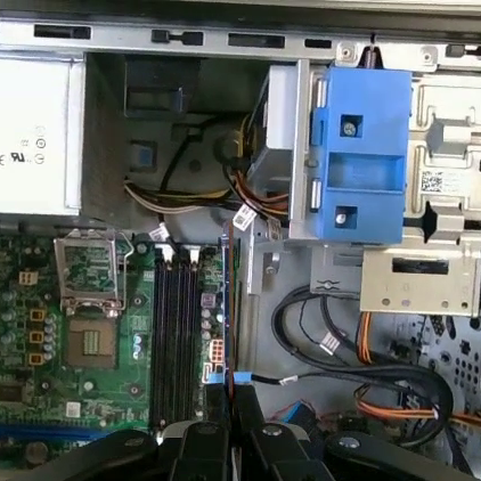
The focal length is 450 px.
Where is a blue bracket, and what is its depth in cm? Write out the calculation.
Location: (360, 131)
Edge pixels: (353, 242), (364, 68)
Span in the image = sqrt((364 - 353)^2 + (242 - 68)^2) = 174 px
Physical span: about 8.2 cm
Distance from the camera = focal length * physical span / span in the image = 450 * 8.2 / 174 = 21.2 cm
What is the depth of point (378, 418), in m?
0.36
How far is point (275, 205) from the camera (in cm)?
34.6
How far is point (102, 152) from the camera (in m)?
0.27
